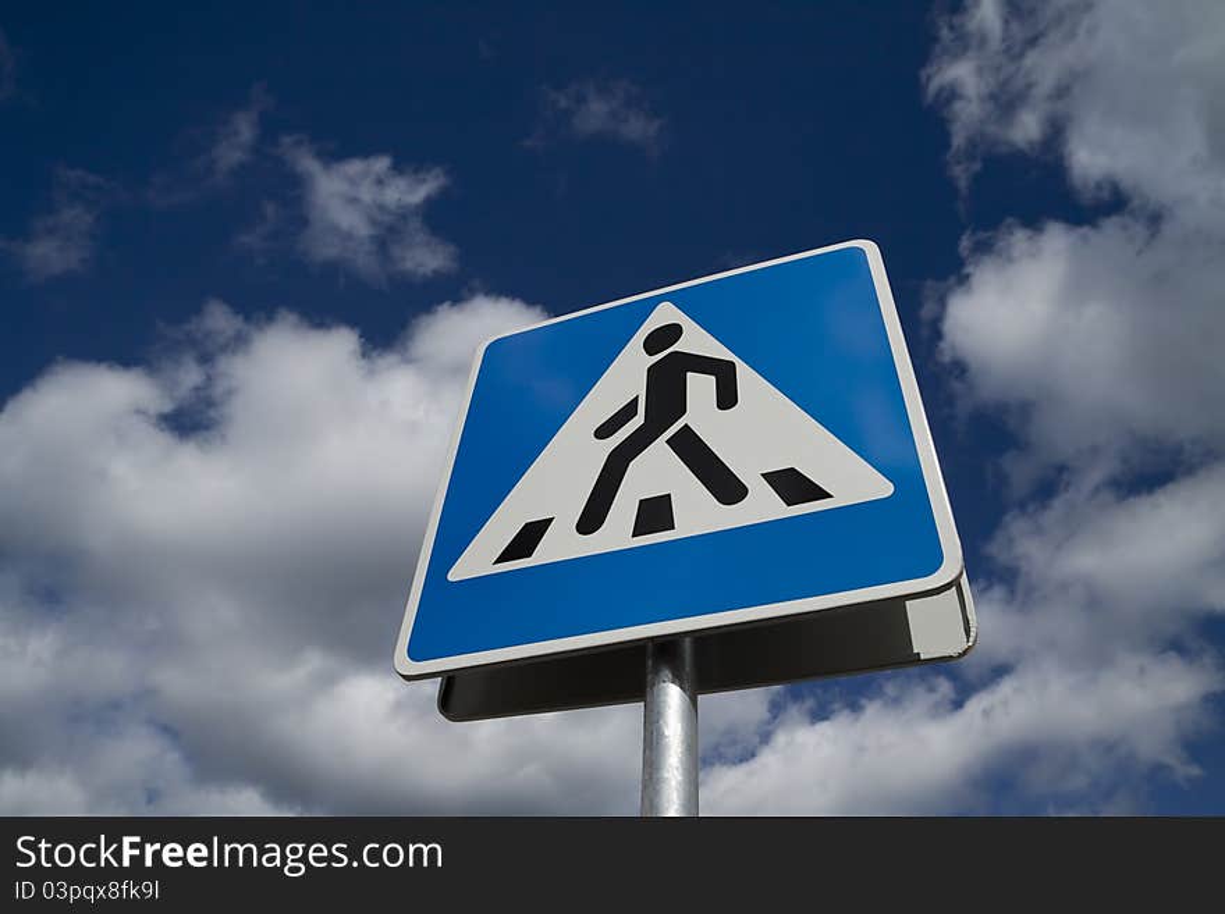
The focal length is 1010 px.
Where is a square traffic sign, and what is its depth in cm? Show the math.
Position in the image: (684, 472)
Opposite edges: (416, 572), (913, 388)
Apparent size = sqrt((913 - 416)^2 + (572 - 388)^2) = 530 px
Physical size ≈ 70.8 cm
Depth = focal length * physical size / apparent size = 1010 * 70.8 / 530 = 134.9 cm
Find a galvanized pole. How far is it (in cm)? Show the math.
Position in the image: (670, 731)
Opposite edges: (668, 814), (671, 640)
Apparent size = sqrt((671 - 668)^2 + (814 - 640)^2) = 174 px
Physical size ≈ 19.4 cm
Depth = focal length * physical size / apparent size = 1010 * 19.4 / 174 = 112.6 cm
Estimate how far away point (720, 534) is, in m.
1.25
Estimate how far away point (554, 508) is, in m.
1.39
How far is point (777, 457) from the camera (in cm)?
130.6
